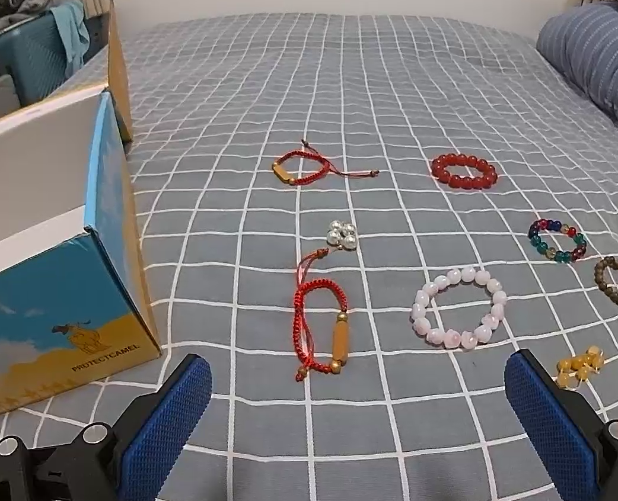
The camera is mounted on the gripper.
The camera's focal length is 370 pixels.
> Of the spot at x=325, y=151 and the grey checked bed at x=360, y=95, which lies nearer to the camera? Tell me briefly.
The spot at x=325, y=151 is closest.
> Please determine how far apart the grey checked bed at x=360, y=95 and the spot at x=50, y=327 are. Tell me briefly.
Somewhere around 22.9 inches.
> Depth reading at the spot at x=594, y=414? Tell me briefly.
It's about 2.4 inches away.
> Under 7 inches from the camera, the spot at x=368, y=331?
No
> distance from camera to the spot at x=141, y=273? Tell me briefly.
Estimated at 10.5 inches.
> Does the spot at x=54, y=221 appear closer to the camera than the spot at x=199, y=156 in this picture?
Yes
